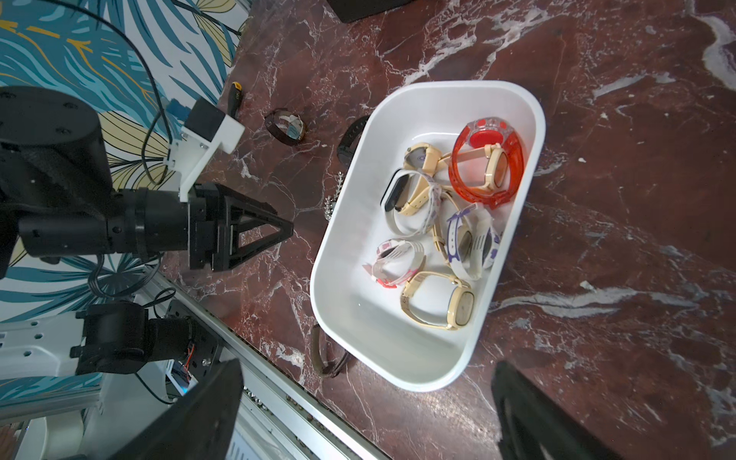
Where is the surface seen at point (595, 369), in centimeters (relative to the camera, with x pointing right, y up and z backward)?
(17.4, -9.9, -19.2)

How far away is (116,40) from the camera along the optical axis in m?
0.550

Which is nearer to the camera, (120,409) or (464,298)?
(464,298)

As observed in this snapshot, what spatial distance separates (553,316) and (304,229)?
1.002 feet

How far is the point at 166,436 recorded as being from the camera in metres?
0.063

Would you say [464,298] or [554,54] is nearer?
[464,298]

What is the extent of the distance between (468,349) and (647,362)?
0.408 feet

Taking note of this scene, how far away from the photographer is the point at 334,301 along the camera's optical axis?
280 millimetres

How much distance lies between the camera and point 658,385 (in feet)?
0.572

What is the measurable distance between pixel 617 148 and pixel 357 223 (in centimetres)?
24.0

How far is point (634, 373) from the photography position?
181 mm

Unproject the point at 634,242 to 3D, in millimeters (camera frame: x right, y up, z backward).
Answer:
(208, -11, -196)

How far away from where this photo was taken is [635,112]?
0.214 m

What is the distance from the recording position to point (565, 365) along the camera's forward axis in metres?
0.201

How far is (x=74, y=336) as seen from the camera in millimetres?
333

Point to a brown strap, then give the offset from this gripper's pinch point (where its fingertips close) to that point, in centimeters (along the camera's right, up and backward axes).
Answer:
(321,354), offset (-5.1, -9.9, -22.8)

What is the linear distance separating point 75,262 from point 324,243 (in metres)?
0.648

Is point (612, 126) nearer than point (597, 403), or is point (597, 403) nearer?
point (597, 403)
